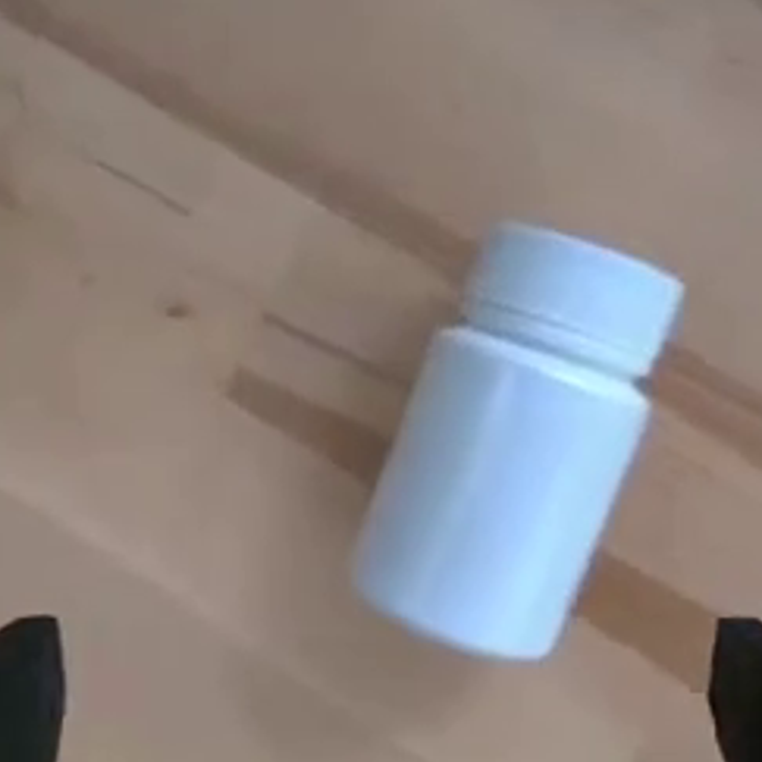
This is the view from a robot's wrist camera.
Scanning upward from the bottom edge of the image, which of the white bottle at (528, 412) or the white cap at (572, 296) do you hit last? the white cap
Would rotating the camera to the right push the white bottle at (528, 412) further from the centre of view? no
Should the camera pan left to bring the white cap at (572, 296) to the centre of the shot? no
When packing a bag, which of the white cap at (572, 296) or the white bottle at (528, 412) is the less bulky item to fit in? the white cap
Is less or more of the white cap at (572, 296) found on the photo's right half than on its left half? more
